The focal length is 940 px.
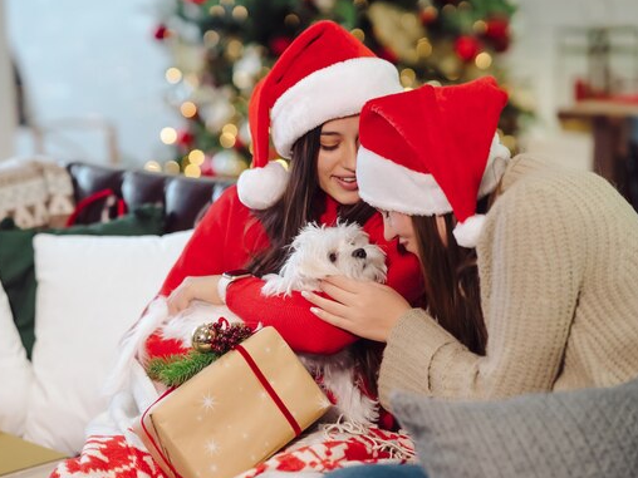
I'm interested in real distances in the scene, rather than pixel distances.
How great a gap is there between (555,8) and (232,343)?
545cm

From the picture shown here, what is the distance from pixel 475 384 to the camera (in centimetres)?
151

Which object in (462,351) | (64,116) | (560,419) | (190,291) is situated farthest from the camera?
(64,116)

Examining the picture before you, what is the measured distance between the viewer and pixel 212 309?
1.90 m

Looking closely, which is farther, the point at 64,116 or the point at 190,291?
the point at 64,116

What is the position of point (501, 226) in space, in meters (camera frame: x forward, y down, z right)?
(1.45, -0.02, 0.28)

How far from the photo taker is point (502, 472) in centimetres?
125

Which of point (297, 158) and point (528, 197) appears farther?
point (297, 158)

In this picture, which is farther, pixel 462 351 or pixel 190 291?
pixel 190 291

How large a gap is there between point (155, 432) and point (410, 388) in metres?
0.44

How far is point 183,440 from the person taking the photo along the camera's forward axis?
159 cm

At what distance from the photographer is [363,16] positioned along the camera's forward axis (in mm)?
4309

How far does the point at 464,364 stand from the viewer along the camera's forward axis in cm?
155

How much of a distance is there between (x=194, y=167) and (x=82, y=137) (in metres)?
1.22

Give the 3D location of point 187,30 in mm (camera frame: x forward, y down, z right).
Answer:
(4838, -1070, -674)

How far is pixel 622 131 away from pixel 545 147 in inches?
46.5

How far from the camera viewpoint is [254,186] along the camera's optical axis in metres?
1.99

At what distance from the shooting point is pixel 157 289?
232 centimetres

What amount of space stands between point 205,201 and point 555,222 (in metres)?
1.33

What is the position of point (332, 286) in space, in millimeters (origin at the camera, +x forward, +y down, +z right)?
(1746, 88, 24)

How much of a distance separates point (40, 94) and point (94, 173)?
8.97 feet

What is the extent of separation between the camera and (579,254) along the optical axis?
1416 mm

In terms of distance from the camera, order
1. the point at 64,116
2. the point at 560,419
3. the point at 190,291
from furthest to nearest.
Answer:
the point at 64,116, the point at 190,291, the point at 560,419
